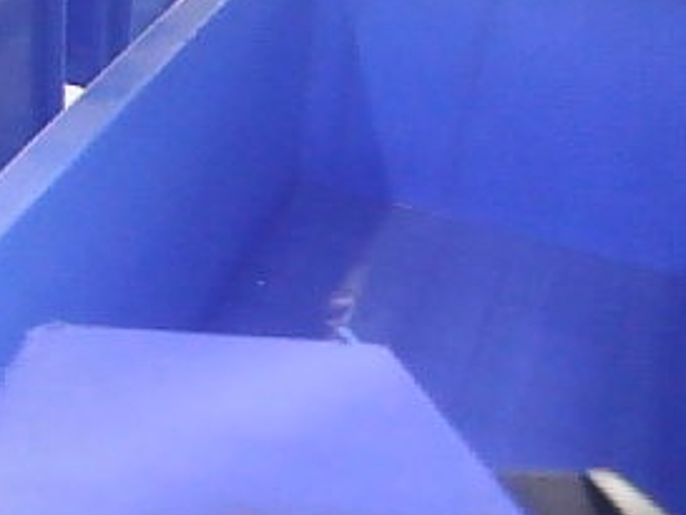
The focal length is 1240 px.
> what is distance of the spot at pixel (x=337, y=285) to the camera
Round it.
64 cm
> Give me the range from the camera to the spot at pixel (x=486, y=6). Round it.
64 cm
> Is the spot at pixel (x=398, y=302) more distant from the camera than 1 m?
no
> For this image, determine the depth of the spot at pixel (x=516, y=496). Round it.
11 cm
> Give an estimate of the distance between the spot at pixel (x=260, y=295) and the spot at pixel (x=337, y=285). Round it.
4 cm
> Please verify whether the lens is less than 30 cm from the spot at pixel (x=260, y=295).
no
